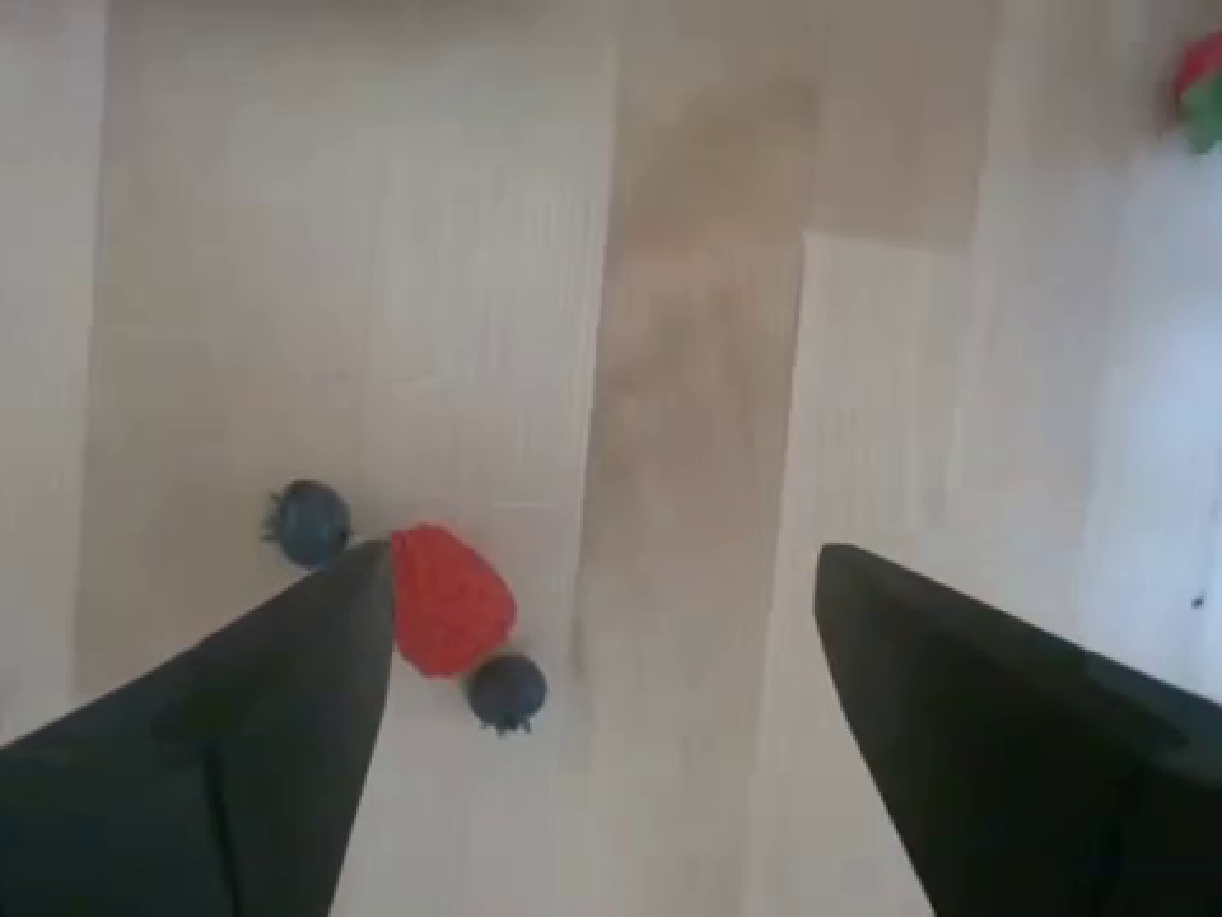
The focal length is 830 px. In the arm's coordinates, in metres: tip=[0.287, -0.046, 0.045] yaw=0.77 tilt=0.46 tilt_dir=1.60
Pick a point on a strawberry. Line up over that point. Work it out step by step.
Strawberry: at (451, 604)
Going straight down, the gripper lands at: (488, 552)
Gap right in the picture ≈ -0.008 m
Gap up in the picture ≈ -0.009 m
Picture right, in the arm's axes = (cos(yaw), sin(yaw)) = (cos(0.77), sin(0.77)) = (0.718, 0.696)
Picture up, in the arm's axes = (-sin(yaw), cos(yaw)) = (-0.696, 0.718)
Move = gap right × picture right + gap up × picture up = -0.008 × (0.718, 0.696) + (-0.009) × (-0.696, 0.718) = (0.001, -0.012) m
New position = tip + move = (0.287, -0.046) + (0.001, -0.012) = (0.288, -0.058) m
Distance to move = √(0.001² + (-0.012)²) = 0.012 m
Lined up before moving (within 0.02 m)? 0.012 < 0.02, so yes
